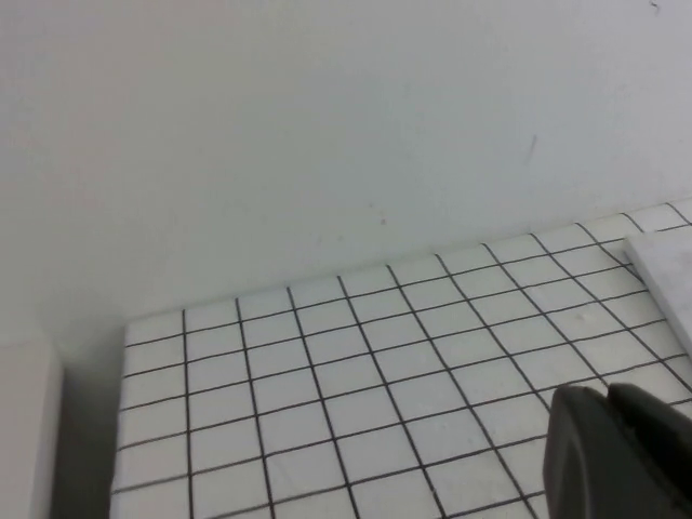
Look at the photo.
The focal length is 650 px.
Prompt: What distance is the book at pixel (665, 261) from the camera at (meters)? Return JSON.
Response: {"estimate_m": 0.550}

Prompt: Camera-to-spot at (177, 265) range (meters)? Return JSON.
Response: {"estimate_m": 0.566}

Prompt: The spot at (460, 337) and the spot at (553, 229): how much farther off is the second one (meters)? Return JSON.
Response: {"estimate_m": 0.117}

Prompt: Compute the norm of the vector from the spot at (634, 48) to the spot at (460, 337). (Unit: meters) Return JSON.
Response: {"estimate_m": 0.288}

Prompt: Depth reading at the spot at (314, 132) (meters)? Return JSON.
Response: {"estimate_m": 0.527}

